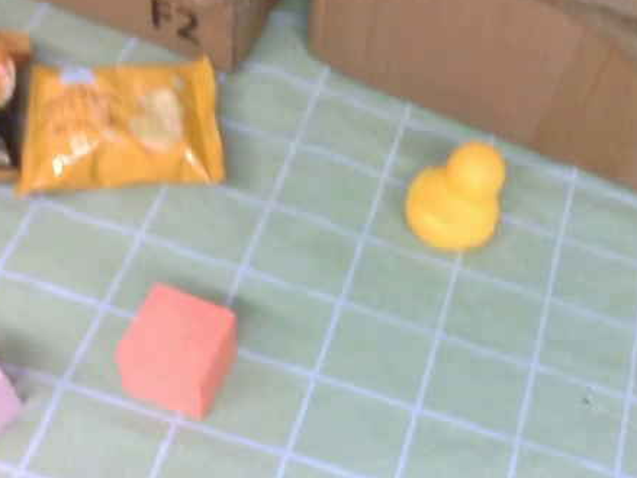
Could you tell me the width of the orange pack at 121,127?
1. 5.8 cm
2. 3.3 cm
1. 5.8 cm
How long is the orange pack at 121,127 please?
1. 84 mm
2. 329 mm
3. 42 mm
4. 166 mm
1. 84 mm
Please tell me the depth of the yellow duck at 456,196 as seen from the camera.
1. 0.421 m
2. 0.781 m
1. 0.421 m
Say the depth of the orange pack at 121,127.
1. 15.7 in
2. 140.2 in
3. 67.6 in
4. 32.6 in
1. 15.7 in
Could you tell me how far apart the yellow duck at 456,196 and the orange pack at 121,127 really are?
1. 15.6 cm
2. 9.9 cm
1. 15.6 cm
